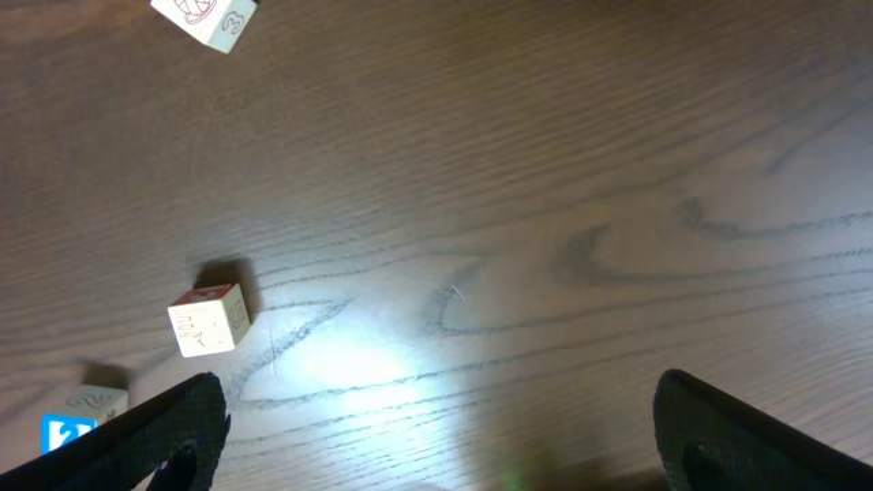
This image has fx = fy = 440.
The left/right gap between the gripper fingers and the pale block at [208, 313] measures 12.1 cm to the left.
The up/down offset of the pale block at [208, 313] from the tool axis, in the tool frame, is 6.1 cm down.
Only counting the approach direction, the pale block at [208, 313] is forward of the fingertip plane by 12.7 cm.
